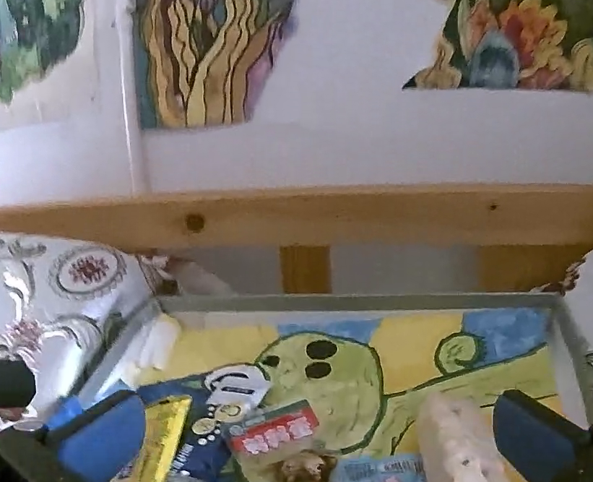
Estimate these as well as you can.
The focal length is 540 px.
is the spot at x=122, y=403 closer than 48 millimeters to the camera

No

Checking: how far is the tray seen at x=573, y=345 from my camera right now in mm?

332

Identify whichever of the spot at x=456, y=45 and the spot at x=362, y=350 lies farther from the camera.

spot at x=456, y=45

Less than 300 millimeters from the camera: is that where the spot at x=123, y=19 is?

No

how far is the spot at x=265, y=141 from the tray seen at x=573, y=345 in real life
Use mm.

363

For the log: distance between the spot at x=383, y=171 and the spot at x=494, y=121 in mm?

124

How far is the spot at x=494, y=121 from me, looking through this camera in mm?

503

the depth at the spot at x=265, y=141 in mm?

559

